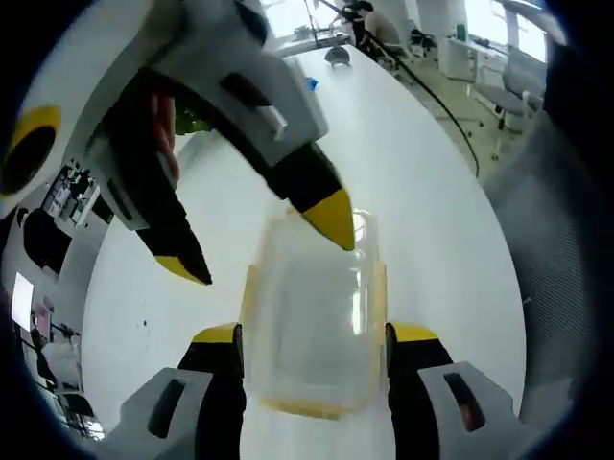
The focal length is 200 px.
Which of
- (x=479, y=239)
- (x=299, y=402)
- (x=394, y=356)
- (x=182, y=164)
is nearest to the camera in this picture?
(x=394, y=356)

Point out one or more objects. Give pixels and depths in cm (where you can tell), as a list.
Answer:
- clear container [312,321]
- white desk [432,192]: 25.0 cm

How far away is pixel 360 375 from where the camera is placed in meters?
0.163

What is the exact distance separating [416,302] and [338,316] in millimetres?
86

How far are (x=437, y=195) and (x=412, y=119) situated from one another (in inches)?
8.64

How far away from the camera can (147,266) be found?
1.062 feet

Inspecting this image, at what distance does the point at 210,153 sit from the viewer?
18.88 inches

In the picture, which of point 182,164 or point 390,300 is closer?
point 390,300

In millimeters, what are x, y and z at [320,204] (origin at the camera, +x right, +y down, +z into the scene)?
(3, -10, 82)

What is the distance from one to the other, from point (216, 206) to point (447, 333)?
402 mm

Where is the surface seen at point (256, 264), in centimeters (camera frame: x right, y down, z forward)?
(-7.4, 4.7, 26.0)

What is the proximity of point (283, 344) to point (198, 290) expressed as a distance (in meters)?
0.157

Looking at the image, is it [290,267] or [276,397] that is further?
[290,267]

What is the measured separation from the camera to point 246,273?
25.7cm

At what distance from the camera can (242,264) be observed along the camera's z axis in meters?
0.266

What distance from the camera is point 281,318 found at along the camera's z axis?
21.5 cm

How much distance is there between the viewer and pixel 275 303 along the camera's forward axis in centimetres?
22.6

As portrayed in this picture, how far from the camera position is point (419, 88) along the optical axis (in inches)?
76.04
